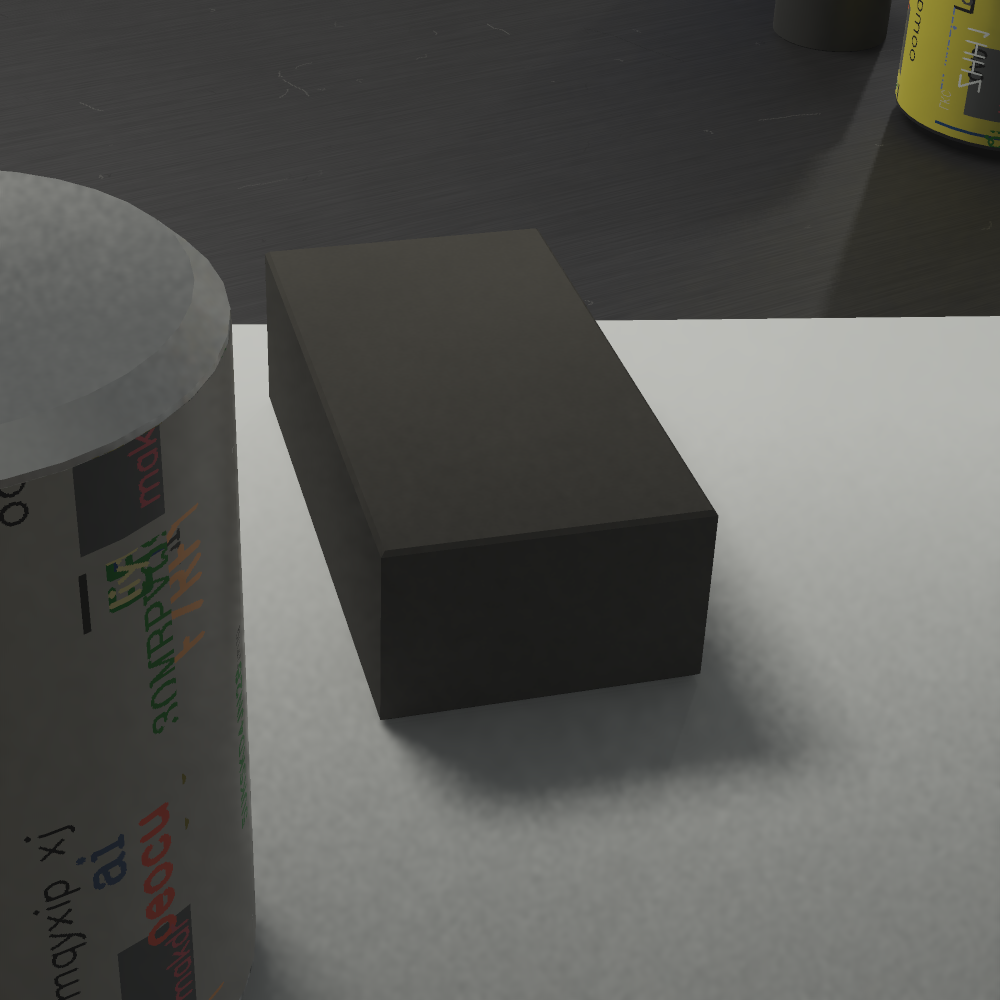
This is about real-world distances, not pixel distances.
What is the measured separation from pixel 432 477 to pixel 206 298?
0.109m

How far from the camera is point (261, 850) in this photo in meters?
0.319

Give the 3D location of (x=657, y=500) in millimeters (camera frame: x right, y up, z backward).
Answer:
(26, 0, -342)

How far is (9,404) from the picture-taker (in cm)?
21.6

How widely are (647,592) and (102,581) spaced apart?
13.8 cm

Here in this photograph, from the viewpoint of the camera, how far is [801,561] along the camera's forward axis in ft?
1.277

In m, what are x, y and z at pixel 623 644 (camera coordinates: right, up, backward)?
(0.021, -0.024, -0.350)

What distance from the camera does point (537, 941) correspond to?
1.002ft

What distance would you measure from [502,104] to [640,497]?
0.925 ft

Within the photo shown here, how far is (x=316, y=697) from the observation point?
0.351 metres

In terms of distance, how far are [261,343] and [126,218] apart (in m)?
0.197

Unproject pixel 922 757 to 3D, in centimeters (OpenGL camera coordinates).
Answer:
(7.0, -4.3, -34.3)

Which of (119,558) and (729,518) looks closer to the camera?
(119,558)

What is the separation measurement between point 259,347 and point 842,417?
0.126 meters

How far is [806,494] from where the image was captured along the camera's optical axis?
1.341ft

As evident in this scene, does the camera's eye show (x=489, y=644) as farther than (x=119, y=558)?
Yes

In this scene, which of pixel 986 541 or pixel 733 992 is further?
pixel 986 541

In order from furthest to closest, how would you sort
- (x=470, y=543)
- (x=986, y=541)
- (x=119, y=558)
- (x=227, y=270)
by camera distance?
1. (x=227, y=270)
2. (x=986, y=541)
3. (x=470, y=543)
4. (x=119, y=558)

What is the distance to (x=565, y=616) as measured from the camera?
1.127ft

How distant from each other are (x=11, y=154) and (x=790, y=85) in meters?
0.229

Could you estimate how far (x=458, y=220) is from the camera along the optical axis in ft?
1.755

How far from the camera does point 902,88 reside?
23.36 inches

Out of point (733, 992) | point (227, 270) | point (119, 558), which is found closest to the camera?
point (119, 558)
